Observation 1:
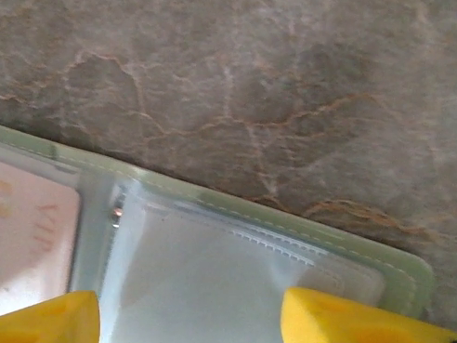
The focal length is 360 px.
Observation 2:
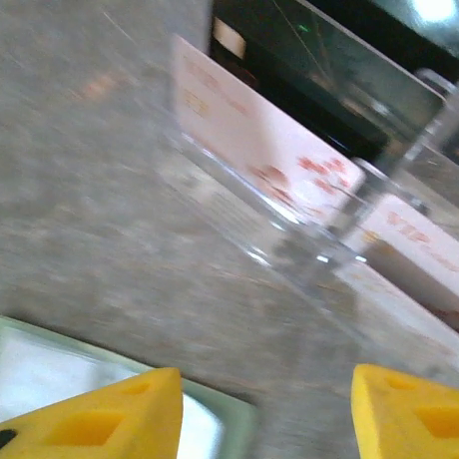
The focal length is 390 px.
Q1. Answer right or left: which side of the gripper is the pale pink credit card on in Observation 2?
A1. right

